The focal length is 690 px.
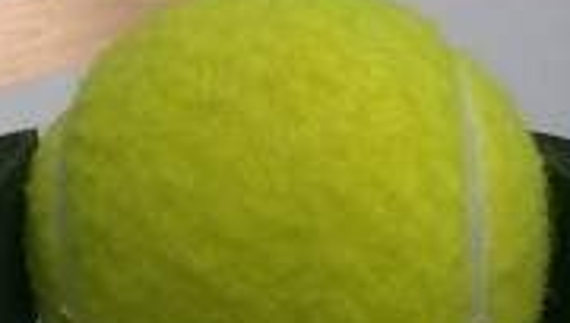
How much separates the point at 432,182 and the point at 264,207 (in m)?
0.01

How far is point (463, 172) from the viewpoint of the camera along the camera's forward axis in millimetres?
62

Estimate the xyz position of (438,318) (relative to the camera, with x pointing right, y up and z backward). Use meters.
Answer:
(0.013, -0.014, -0.059)

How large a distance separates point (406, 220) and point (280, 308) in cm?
1.3

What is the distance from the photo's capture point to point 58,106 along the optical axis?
0.34 metres

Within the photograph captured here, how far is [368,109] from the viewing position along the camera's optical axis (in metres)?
0.06

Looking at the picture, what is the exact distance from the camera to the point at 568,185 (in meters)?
0.09

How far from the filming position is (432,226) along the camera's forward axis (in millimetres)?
59

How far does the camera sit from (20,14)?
41.4 cm

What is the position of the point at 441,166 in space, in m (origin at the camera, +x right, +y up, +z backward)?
(0.013, -0.001, -0.060)

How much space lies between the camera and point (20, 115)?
32.9 centimetres

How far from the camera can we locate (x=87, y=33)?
0.41 metres

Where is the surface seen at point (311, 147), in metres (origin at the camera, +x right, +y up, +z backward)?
(0.002, 0.001, -0.058)

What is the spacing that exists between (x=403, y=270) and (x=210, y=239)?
16 mm

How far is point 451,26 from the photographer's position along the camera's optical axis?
0.43m
